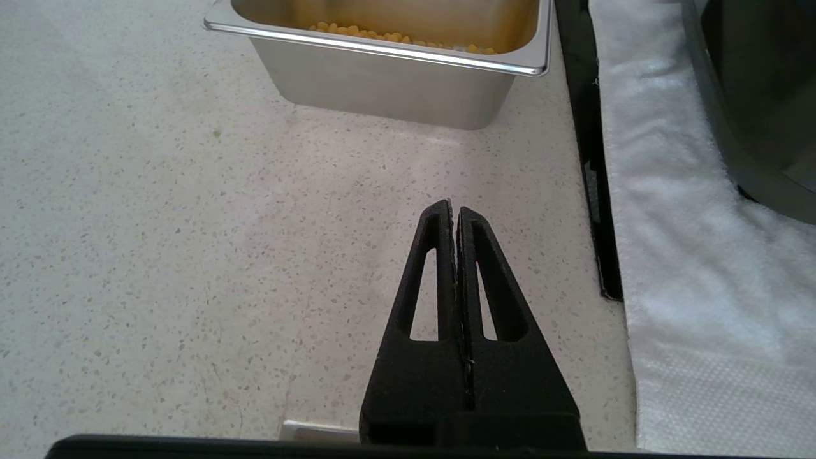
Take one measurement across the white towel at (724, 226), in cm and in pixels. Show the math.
True size ≈ 12.3 cm
Opposite edges: (616, 238), (790, 219)
Size in pixels = √((790 − 616)² + (238 − 219)²) = 175 px
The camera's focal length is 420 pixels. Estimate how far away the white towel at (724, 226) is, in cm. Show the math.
Depth = focal length × true size / size in pixels = 420 × 12.3 / 175 = 29.5 cm
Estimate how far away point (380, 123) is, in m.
0.330
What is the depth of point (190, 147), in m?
0.322
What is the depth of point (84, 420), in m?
0.239
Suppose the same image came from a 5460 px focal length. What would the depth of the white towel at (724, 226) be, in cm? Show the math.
Depth = focal length × true size / size in pixels = 5460 × 12.3 / 175 = 383.8 cm
